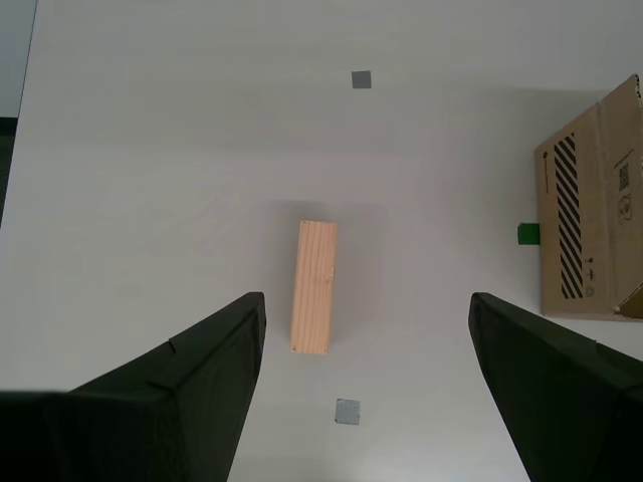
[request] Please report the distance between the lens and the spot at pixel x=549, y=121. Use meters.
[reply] 0.466 m
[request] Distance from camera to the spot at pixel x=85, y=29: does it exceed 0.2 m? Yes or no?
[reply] Yes
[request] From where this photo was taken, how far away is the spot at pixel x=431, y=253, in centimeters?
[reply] 44.0 cm
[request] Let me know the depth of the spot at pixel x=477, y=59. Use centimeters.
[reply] 47.7 cm
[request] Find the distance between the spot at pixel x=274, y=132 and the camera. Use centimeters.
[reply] 45.9 cm
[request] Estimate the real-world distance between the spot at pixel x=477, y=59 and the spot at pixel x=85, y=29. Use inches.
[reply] 18.8 in
